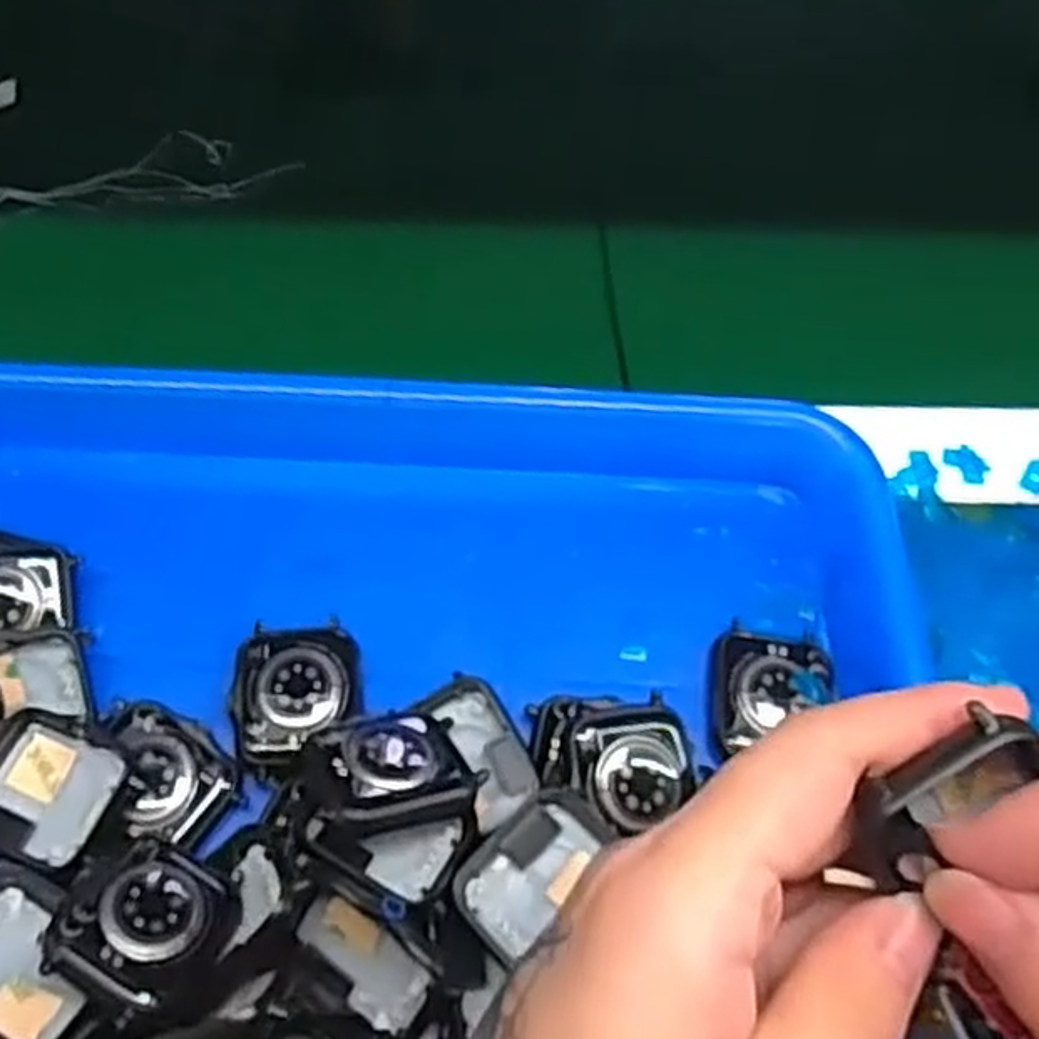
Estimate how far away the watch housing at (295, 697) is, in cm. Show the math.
Opposite edges: (281, 629), (281, 766)
Physical size ~ 4.1 cm
Size in pixels = 766 - 629 = 137 px
Focal length ~ 1130 px
Distance from the camera = focal length * physical size / size in pixels = 1130 * 4.1 / 137 = 33.8 cm
